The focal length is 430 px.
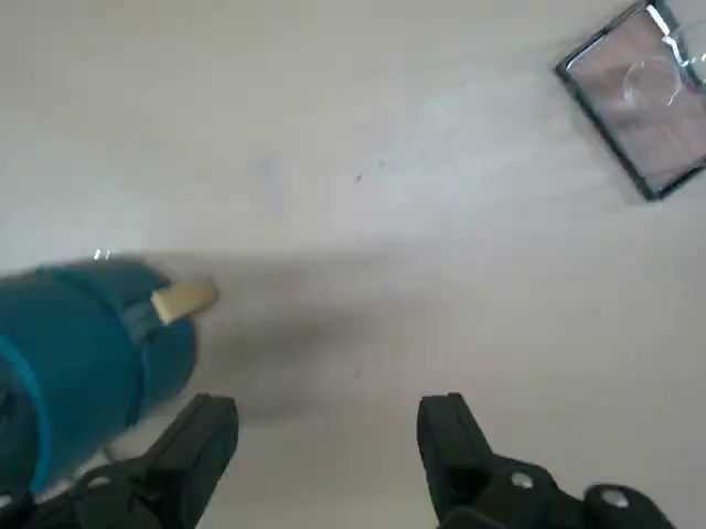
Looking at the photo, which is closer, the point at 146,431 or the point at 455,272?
the point at 455,272

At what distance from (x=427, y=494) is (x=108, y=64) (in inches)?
28.70

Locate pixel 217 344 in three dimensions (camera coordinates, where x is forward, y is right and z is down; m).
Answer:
(0.592, -0.192, 0.105)

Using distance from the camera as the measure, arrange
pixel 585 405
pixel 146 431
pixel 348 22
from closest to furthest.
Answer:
pixel 348 22 → pixel 585 405 → pixel 146 431

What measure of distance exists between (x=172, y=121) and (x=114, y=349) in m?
0.303

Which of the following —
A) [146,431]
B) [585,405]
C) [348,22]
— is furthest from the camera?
[146,431]

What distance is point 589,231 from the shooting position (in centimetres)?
54.5

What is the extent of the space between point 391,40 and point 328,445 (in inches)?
21.60

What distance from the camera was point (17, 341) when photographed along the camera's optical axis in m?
0.351

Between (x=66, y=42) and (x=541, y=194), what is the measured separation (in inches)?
25.42

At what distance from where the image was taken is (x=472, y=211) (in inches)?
21.66

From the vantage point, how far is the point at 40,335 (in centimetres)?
37.2

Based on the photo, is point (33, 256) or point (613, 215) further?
point (33, 256)

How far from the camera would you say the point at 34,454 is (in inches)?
13.85

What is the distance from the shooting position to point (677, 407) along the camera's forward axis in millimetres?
569

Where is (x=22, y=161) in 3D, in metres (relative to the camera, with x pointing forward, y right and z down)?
(0.574, -0.453, -0.146)

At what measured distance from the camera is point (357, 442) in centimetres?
59.9

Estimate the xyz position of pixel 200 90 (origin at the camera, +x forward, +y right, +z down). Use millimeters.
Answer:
(550, -203, -232)

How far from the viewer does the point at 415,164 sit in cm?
54.7

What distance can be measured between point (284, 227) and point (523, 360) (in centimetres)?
36.7

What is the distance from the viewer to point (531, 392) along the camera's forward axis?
577 mm

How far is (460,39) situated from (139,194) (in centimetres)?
46.2

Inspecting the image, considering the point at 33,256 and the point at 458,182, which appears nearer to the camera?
the point at 458,182
